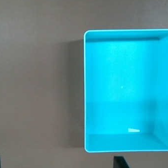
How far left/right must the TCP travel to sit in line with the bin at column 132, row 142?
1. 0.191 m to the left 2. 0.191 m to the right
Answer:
2. 0.191 m to the right
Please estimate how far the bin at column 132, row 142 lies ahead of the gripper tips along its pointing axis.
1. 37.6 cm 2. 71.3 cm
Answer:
1. 37.6 cm
